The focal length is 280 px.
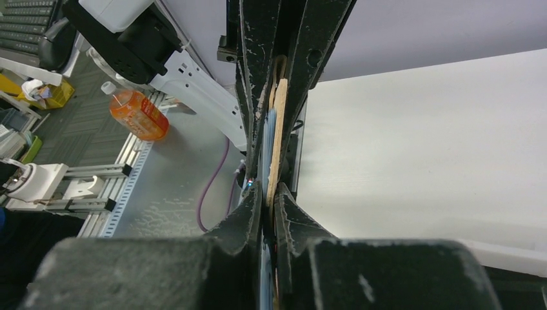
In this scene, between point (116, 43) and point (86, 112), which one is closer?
point (116, 43)

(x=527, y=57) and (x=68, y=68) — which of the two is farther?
(x=527, y=57)

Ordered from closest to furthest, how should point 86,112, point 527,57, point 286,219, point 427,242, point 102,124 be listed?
point 427,242 < point 286,219 < point 527,57 < point 102,124 < point 86,112

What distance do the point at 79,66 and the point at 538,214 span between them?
4400mm

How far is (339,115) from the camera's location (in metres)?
0.657

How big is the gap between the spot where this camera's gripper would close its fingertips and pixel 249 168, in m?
0.031

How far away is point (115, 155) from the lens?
2242mm

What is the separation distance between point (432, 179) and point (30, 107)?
410.9 cm

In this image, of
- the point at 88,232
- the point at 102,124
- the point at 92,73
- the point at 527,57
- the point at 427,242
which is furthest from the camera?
the point at 92,73

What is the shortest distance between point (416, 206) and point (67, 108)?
3593mm

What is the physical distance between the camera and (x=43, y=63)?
506mm

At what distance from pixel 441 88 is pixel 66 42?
0.744 m

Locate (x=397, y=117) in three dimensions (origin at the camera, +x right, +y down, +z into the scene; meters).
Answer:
(0.272, -0.084, 0.602)

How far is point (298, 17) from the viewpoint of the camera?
14.0 centimetres

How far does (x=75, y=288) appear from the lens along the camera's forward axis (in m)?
0.031

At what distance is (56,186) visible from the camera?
83.8 cm

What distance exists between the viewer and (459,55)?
653mm

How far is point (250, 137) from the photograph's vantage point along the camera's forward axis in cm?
16.9

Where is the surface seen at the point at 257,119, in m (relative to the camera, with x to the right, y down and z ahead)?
(-0.008, -0.021, 0.161)

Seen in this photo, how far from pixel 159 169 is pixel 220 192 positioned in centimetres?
23.0

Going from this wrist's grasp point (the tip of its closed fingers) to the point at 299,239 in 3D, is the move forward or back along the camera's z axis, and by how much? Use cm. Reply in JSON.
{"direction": "back", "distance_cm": 7.5}

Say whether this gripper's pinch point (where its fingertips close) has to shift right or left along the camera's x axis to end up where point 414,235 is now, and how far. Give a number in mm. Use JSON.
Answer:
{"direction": "right", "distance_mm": 242}

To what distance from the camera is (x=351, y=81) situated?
0.704m

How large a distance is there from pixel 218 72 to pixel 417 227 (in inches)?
25.94

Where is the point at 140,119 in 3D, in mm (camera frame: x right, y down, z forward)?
(-357, -98, 756)

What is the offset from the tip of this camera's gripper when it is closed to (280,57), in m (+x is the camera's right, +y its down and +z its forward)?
(0.006, -0.070, 0.003)
